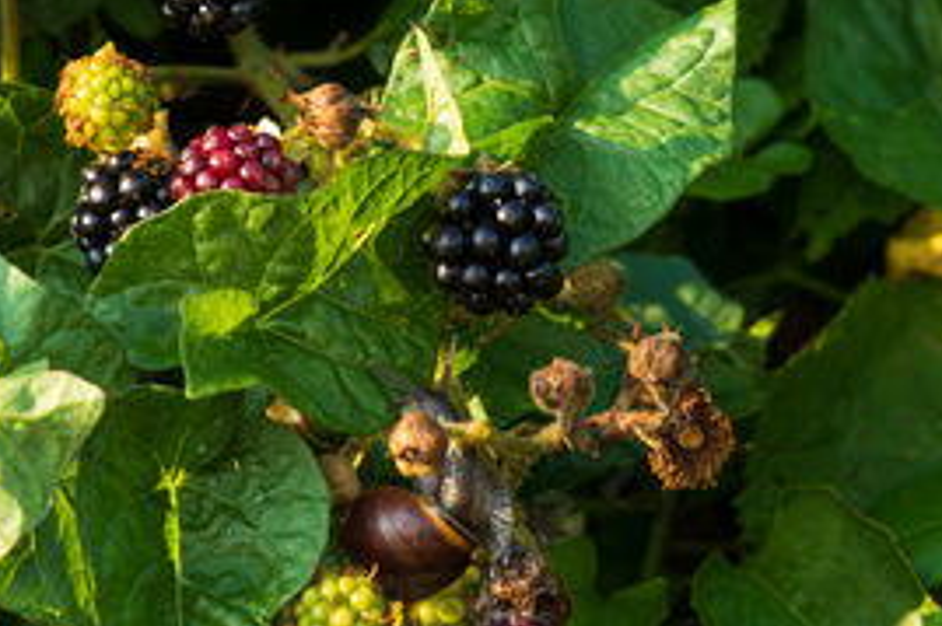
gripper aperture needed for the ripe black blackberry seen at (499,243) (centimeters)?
1.9 centimeters

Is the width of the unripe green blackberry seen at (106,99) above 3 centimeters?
No

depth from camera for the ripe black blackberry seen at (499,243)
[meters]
0.333 meters

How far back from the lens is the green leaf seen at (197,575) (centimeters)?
33.4 centimeters

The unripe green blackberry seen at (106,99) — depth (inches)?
13.7 inches

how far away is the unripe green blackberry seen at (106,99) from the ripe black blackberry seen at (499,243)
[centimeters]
6.2 centimeters

